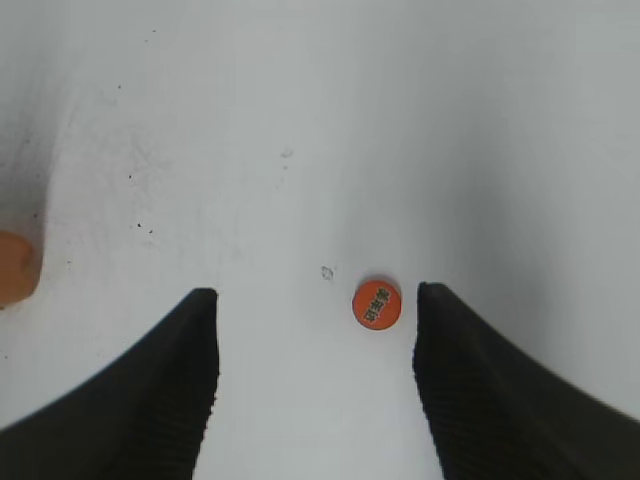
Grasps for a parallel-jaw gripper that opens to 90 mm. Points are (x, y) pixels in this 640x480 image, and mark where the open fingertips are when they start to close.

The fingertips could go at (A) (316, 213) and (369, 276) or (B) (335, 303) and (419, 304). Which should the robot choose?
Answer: B

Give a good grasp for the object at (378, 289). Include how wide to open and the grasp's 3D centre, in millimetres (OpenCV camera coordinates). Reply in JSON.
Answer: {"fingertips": [[352, 269], [403, 341]], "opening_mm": 51, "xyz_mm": [33, 50, 294]}

